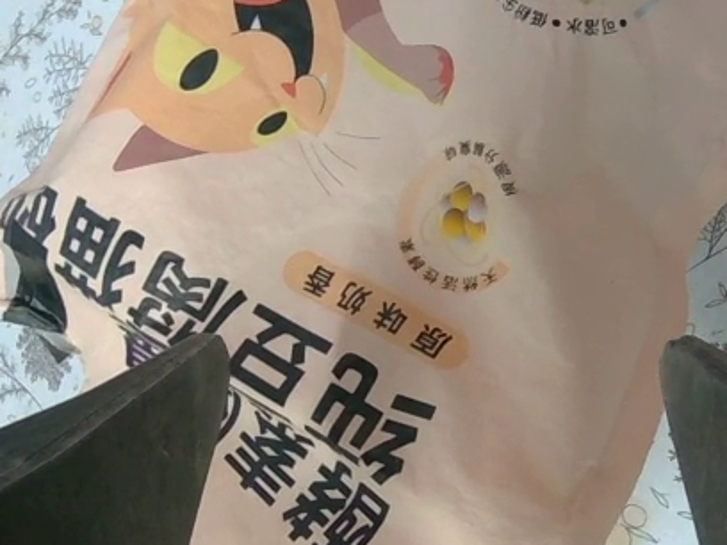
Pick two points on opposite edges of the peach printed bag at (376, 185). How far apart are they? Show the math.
True size ~ 18.3 cm
Edge pixels: (99, 55), (683, 330)
Size in pixels = sqrt((683 - 99)**2 + (330 - 55)**2) = 646 px
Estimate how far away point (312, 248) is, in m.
0.196
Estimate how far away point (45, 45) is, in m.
0.431
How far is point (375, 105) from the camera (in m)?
0.199
